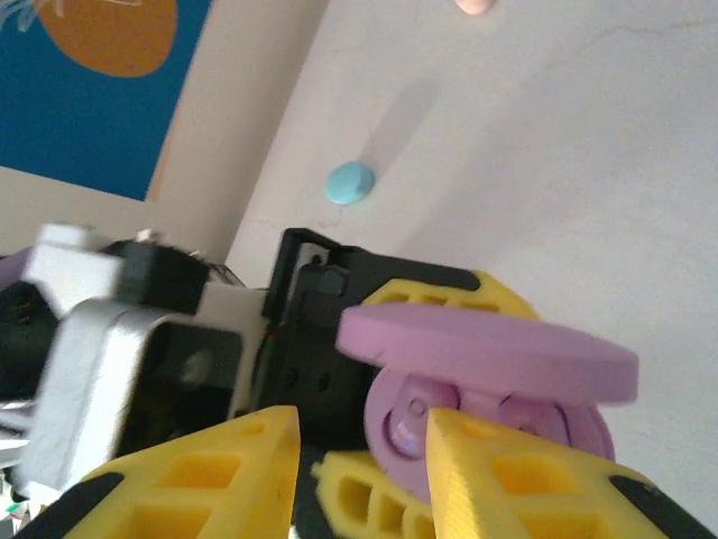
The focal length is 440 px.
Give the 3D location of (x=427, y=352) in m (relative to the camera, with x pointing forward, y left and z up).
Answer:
(0.077, -0.013, -0.015)

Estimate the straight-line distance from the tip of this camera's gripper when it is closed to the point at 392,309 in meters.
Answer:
0.03

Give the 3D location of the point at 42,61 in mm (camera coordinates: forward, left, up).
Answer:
(497, 358, 236)

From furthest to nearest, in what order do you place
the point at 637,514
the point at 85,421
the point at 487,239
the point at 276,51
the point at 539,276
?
the point at 276,51 > the point at 487,239 > the point at 539,276 > the point at 85,421 > the point at 637,514

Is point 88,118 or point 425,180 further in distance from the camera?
point 88,118

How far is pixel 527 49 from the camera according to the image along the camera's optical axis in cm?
40.0

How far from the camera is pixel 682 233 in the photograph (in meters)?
0.30

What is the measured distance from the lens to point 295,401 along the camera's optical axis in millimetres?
142

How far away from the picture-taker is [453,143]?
43.9 cm

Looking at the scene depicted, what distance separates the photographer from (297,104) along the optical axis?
0.63 meters

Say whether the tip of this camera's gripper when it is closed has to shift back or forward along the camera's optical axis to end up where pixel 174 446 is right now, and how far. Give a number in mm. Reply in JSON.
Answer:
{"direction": "back", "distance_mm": 22}

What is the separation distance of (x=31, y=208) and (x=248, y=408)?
56.5cm

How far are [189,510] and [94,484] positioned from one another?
15 millimetres

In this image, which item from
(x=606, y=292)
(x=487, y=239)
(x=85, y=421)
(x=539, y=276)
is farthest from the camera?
(x=487, y=239)

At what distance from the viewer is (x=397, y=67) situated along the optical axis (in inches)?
19.97

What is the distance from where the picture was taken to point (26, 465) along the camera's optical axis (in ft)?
0.28

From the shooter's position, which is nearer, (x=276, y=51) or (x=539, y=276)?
(x=539, y=276)

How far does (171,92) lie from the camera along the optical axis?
1.945 ft

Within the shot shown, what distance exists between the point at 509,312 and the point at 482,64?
15.22 inches

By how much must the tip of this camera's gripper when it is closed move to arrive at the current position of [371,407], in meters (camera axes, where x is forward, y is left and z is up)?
(0.022, -0.003, -0.002)

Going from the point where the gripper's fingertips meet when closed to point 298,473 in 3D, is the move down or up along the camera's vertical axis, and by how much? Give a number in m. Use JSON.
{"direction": "down", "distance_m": 0.025}

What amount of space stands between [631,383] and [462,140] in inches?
15.39

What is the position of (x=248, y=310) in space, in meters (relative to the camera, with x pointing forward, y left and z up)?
(0.147, 0.036, -0.014)

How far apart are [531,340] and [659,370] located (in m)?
0.29

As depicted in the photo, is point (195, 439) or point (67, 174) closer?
point (195, 439)

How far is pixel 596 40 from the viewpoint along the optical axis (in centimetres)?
35.9

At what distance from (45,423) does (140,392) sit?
0.064 ft
